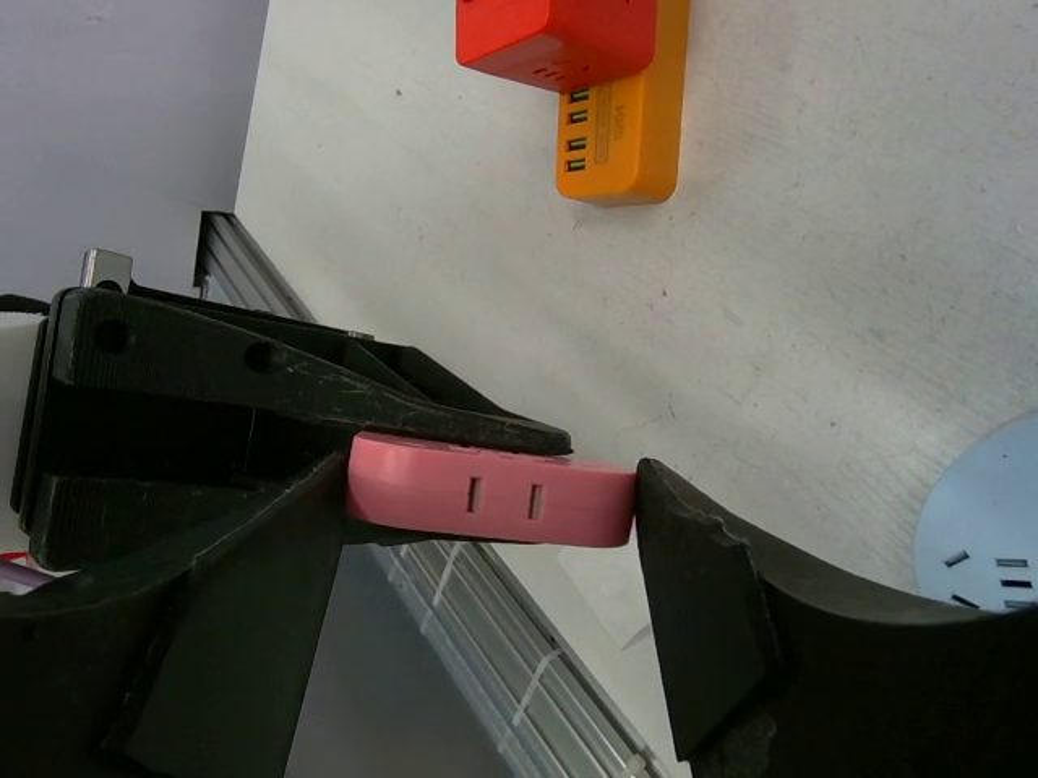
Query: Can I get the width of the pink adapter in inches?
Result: About 0.7 inches, judging by the image.
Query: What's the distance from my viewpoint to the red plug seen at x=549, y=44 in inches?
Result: The camera is 9.3 inches from the red plug seen at x=549, y=44.
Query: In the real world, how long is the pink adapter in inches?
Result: 2.4 inches, roughly.
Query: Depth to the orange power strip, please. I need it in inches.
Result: Looks like 11.0 inches.
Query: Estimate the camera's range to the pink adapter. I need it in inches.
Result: 5.1 inches or so.
